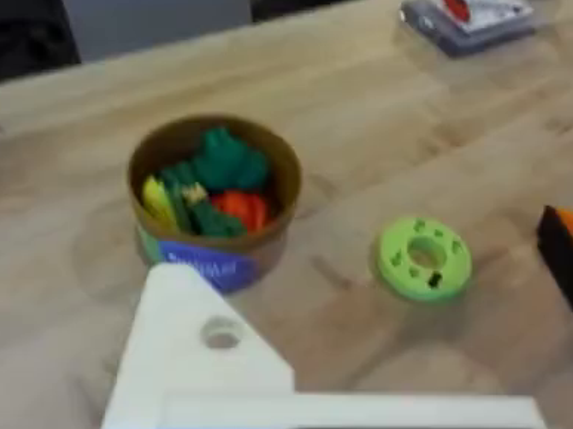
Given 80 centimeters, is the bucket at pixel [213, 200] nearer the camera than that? yes
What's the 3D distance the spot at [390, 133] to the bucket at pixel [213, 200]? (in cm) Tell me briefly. Roughly 27 centimeters.
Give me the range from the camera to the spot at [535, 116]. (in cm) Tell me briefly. It's about 69 centimeters away.
